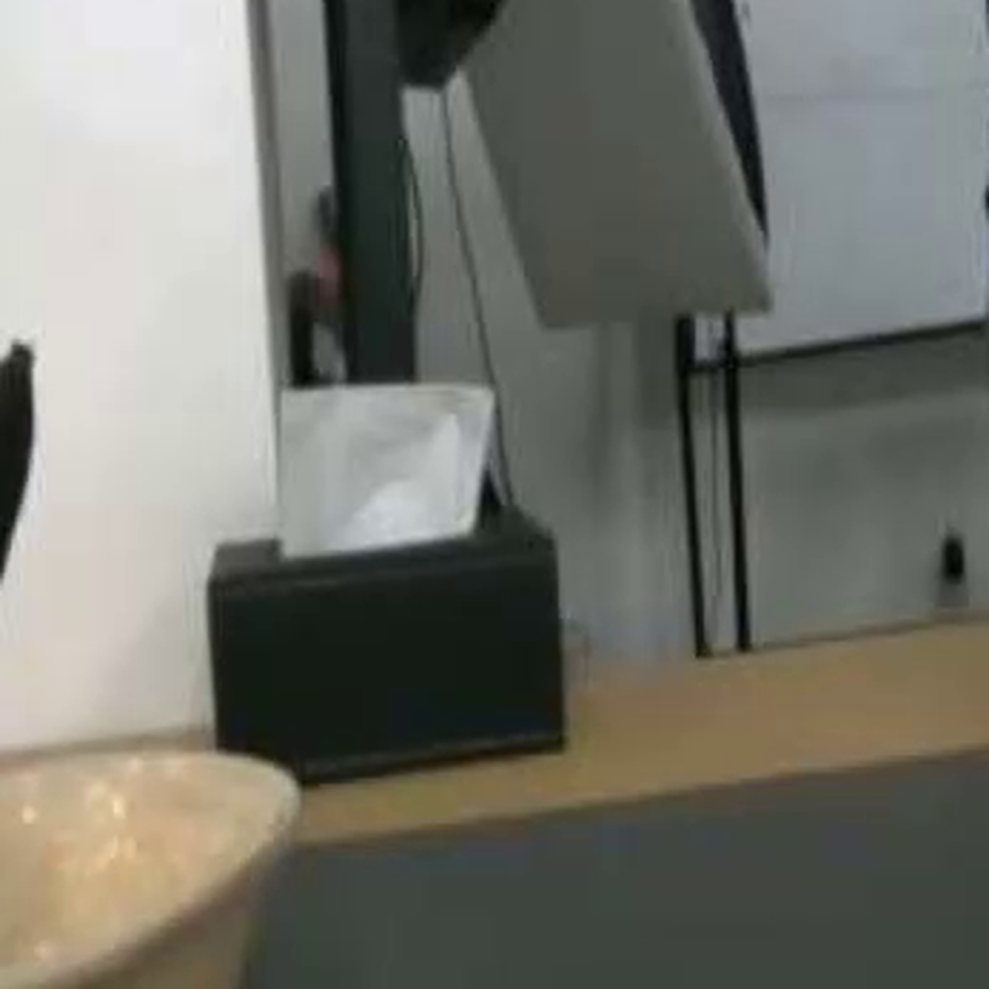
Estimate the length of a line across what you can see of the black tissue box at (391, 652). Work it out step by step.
Real size ≈ 19.5 cm
Endpoints: (214, 670), (560, 635)
Size in pixels = √((560 - 214)² + (670 - 635)²) = 348 px
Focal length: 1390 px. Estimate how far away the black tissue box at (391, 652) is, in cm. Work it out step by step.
Depth = focal length · real size / size in pixels = 1390 · 19.5 / 348 = 77.9 cm
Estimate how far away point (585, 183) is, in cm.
214.2
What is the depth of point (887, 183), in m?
3.05
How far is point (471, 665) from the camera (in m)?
0.79
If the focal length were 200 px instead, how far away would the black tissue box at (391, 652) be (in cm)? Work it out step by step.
Depth = focal length · real size / size in pixels = 200 · 19.5 / 348 = 11.2 cm
